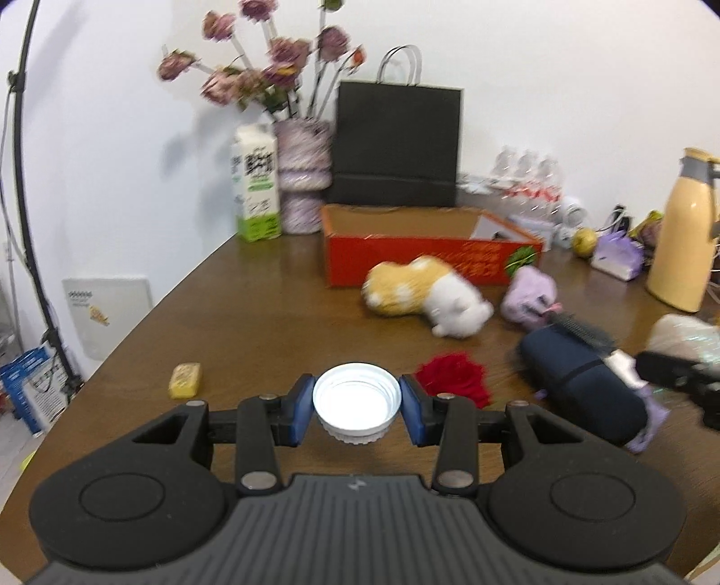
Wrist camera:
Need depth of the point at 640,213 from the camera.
Approx. 75.5 cm
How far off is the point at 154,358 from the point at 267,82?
Approx. 53.7 cm
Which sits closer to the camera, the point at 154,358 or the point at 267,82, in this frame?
The point at 154,358
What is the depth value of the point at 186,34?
Approx. 56.5 cm
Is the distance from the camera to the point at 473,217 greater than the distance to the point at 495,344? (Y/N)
Y
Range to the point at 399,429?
Approx. 22.8 cm
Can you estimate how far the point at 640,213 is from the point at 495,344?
Approx. 91.7 cm
